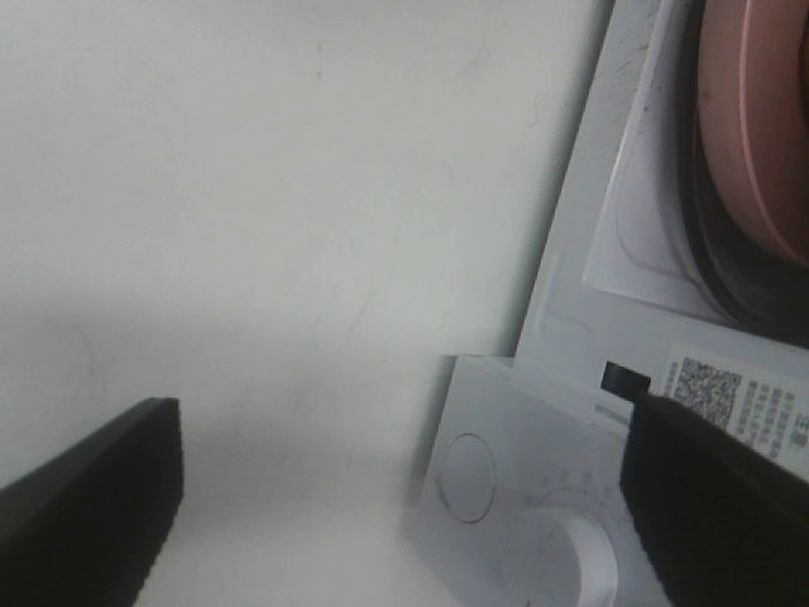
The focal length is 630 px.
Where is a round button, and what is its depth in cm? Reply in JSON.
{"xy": [468, 473], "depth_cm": 28.4}
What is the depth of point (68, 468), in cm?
8.9
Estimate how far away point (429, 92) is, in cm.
28.4
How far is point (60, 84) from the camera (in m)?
0.215
